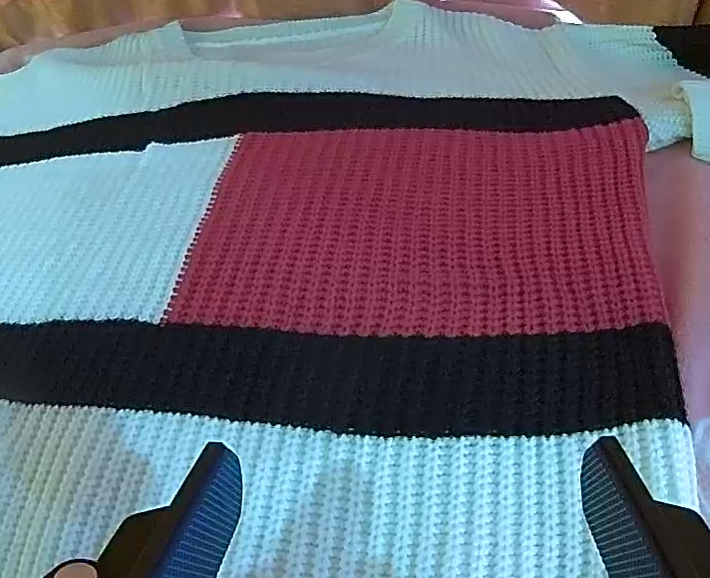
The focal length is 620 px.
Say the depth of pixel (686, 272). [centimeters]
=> 27 cm, roughly.
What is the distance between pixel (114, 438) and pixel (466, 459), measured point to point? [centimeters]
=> Straight line: 13 cm.
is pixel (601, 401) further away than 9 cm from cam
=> Yes
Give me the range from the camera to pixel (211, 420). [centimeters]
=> Its depth is about 22 cm.
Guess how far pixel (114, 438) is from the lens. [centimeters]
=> Looks like 22 cm.
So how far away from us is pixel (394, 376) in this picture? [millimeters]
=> I'd estimate 230 mm.
